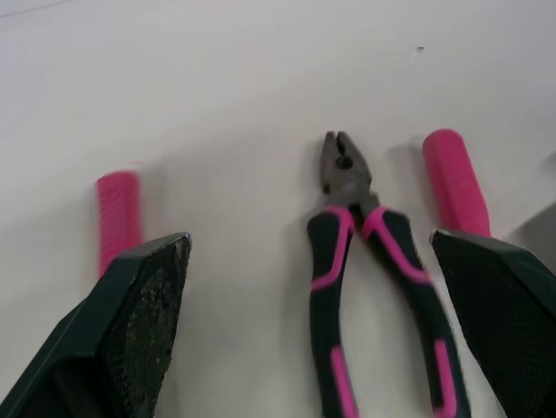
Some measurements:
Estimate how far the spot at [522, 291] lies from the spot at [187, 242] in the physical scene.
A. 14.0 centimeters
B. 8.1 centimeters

B. 8.1 centimeters

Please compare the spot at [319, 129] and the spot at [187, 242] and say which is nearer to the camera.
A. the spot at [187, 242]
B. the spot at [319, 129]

A. the spot at [187, 242]

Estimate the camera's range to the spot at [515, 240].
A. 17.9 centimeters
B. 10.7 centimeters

A. 17.9 centimeters

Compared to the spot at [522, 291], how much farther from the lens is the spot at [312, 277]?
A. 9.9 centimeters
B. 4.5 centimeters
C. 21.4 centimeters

A. 9.9 centimeters

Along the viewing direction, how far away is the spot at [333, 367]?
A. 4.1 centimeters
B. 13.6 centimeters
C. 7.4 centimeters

B. 13.6 centimeters

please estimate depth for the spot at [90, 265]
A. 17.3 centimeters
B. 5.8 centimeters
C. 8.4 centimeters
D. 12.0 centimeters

A. 17.3 centimeters

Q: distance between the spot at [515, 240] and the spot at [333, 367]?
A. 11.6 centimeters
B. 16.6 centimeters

A. 11.6 centimeters

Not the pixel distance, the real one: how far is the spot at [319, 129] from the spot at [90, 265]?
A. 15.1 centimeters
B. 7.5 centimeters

A. 15.1 centimeters

